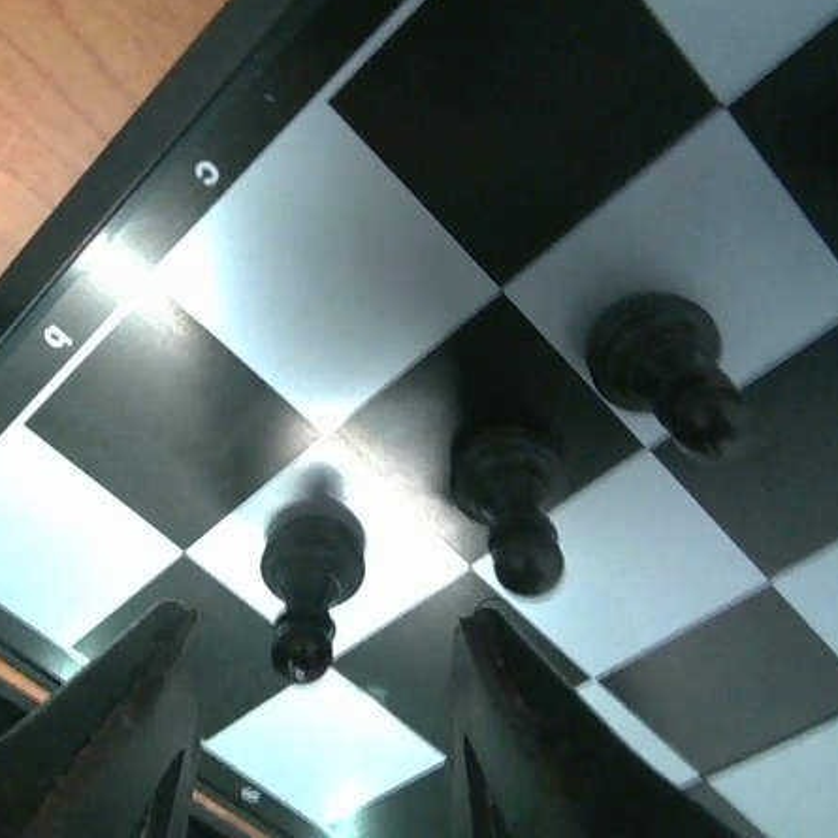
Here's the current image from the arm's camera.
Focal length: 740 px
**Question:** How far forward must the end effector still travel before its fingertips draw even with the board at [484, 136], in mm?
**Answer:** Approx. 18 millimetres

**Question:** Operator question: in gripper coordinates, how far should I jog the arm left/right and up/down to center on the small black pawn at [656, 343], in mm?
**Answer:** 38 millimetres to the right, then 39 millimetres up

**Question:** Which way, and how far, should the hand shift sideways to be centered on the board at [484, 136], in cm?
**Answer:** 1.7 centimetres to the right

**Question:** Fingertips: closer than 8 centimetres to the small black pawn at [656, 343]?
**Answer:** Yes

